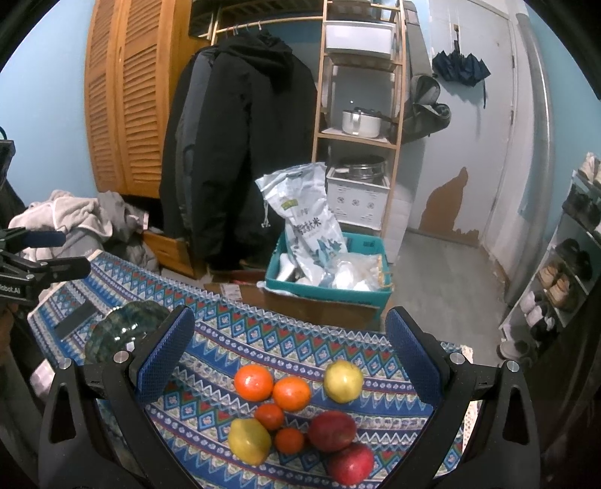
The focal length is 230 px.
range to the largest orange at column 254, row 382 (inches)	13
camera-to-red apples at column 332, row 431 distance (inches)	10
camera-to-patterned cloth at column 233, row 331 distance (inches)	18
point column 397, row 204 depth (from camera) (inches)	42
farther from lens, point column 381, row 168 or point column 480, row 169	point column 480, row 169
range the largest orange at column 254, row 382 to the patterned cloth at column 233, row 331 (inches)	6
